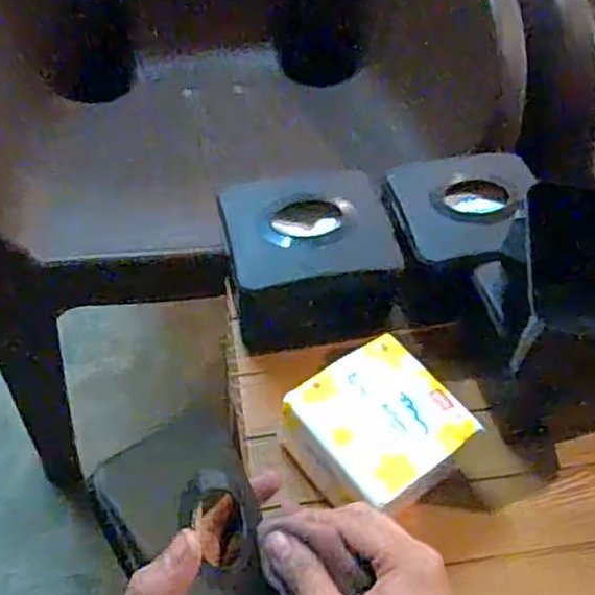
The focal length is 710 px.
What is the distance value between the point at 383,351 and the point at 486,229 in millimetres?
129

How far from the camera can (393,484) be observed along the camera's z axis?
43.6cm

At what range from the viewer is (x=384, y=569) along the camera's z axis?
0.358 metres

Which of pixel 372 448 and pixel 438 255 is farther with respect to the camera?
pixel 438 255

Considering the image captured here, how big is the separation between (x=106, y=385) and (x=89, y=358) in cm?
5.8

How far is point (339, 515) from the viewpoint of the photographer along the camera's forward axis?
0.388m

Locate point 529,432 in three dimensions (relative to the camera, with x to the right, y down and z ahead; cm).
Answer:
(17.7, 10.3, 53.4)

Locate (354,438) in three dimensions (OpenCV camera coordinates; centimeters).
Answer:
(3.7, 9.1, 45.3)

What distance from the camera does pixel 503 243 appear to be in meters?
0.519

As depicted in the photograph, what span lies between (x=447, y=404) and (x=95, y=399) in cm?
90.2

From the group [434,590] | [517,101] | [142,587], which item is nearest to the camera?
[142,587]

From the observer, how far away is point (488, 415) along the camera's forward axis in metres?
0.540

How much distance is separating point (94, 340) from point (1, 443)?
26.2cm

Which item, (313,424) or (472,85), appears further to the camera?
(472,85)

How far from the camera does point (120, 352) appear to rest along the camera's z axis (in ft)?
4.188

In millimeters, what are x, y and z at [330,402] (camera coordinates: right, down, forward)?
(22, 70, 467)

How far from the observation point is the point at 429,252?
540mm

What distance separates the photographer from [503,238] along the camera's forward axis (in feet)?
1.712

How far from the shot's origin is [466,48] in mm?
706

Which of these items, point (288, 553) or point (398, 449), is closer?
point (288, 553)

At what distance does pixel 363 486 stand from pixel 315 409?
0.061 meters

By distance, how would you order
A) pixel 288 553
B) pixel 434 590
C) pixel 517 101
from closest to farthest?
pixel 434 590 < pixel 288 553 < pixel 517 101

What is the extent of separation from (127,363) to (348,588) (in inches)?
38.34
